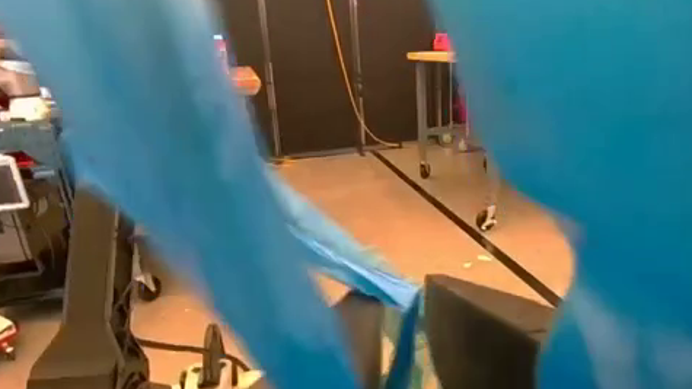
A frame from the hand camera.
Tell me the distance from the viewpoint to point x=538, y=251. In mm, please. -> Its depth is about 2465 millimetres.
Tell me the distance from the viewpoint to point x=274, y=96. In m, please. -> I'd say 4.244 metres.
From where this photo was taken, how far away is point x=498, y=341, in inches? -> Estimated at 2.7 inches.
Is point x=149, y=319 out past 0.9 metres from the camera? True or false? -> true
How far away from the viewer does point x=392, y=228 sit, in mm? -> The depth is 2883 millimetres.
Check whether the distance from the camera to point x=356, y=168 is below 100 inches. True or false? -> false
